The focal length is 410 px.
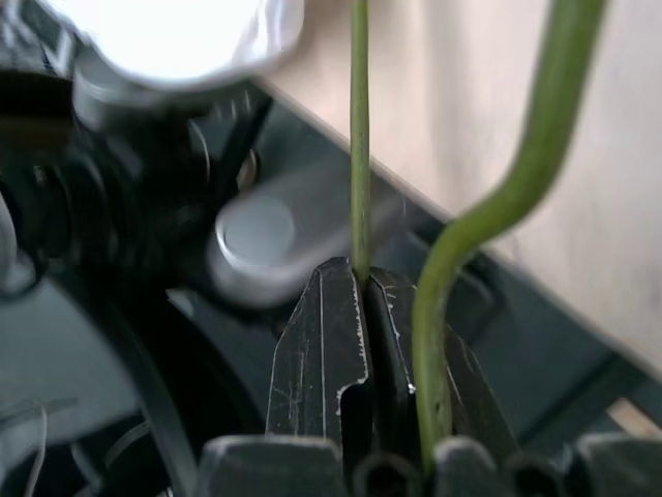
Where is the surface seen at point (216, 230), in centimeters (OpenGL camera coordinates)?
(-8.5, 1.4, -31.7)

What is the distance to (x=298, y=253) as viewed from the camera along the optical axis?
30.2 centimetres

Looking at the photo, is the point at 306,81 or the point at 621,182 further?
the point at 306,81

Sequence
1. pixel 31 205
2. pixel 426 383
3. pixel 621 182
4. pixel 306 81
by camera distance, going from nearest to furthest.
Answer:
1. pixel 426 383
2. pixel 621 182
3. pixel 306 81
4. pixel 31 205

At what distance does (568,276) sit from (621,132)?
40 millimetres

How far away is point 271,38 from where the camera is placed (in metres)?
0.145

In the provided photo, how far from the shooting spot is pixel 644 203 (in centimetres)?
10.2

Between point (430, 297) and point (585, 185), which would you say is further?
point (585, 185)

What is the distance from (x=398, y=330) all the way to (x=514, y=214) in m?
0.025

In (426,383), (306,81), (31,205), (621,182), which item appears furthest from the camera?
(31,205)

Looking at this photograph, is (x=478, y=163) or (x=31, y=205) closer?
(x=478, y=163)

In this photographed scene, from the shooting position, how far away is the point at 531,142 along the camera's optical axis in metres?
0.053

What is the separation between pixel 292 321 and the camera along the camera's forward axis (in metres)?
0.071

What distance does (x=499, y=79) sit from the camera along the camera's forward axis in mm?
115

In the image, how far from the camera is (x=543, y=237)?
0.377 feet

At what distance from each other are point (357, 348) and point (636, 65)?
3.98 inches

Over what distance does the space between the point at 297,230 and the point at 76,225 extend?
156mm

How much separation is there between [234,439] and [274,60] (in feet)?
0.448

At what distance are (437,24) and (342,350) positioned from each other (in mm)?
105

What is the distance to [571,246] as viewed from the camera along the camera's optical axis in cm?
11.1

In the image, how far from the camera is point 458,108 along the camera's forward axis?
4.76 inches

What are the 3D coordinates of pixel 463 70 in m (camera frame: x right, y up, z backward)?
(0.040, 0.052, -0.119)

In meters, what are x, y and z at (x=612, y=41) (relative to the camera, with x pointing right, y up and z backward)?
(0.072, 0.052, -0.101)
